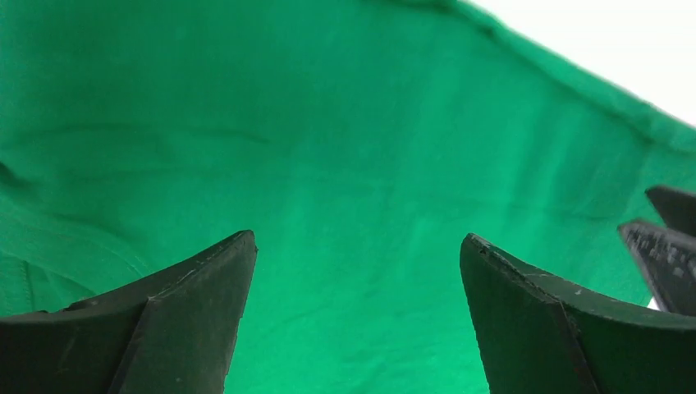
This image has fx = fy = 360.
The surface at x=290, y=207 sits 19.9 cm from the camera.
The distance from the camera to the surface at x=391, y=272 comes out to 24.5 cm.
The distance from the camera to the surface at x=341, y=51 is 18.0 cm.
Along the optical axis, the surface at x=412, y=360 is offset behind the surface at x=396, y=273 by 4.0 cm.
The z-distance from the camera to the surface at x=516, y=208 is 27.2 cm.
